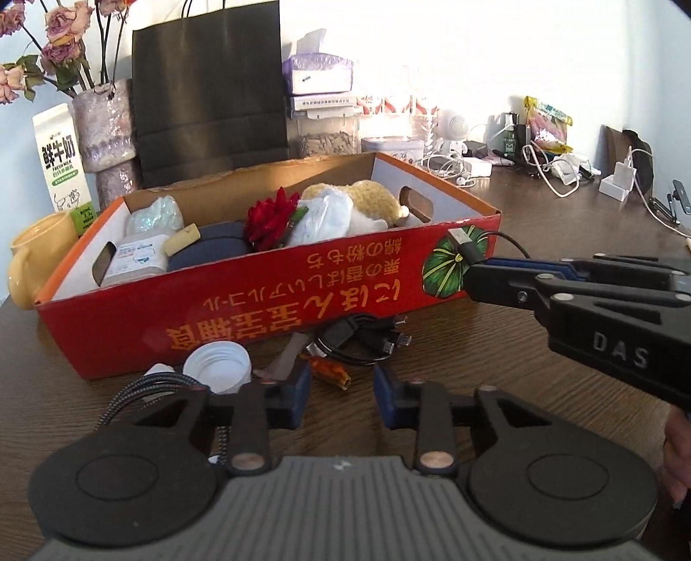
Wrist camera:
Prompt: Tell me the distance from the viewpoint to the spot at pixel (x=66, y=275).
[1] 6.7 inches
[2] 14.2 inches
[3] 30.5 inches
Response: [1]

Prompt: Check which of the spot at pixel (x=542, y=46) and the spot at pixel (x=116, y=106) is farther from the camera.
[1] the spot at pixel (x=542, y=46)
[2] the spot at pixel (x=116, y=106)
Response: [1]

Prompt: Estimate the distance between the camera and the spot at pixel (x=268, y=33).
[1] 14.6 inches
[2] 26.9 inches
Response: [1]

Prompt: From where the camera stands, is the spot at pixel (x=512, y=103) or the spot at pixel (x=204, y=266) closer?
[1] the spot at pixel (x=204, y=266)
[2] the spot at pixel (x=512, y=103)
Response: [1]

Prompt: Could you work out the distance between the spot at pixel (x=542, y=216) and the spot at pixel (x=116, y=106)?
[1] 26.9 inches
[2] 41.0 inches
[3] 95.3 inches
[4] 62.5 inches
Response: [1]

Prompt: Give me the depth of the spot at pixel (x=542, y=216).
[1] 15.7 inches
[2] 49.5 inches
[3] 27.9 inches
Response: [1]

